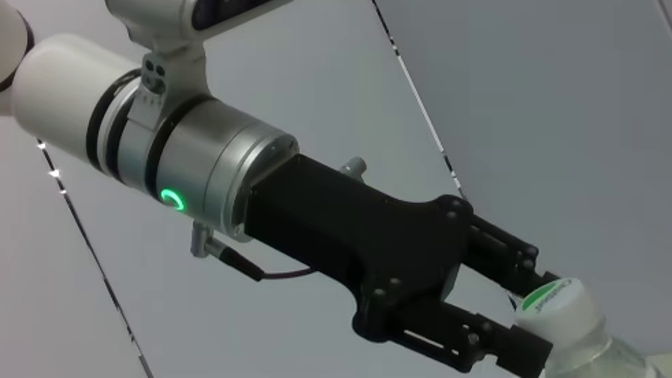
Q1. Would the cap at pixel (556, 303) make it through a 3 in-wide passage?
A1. Yes.

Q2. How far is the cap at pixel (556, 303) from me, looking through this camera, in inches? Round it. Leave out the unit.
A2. 15

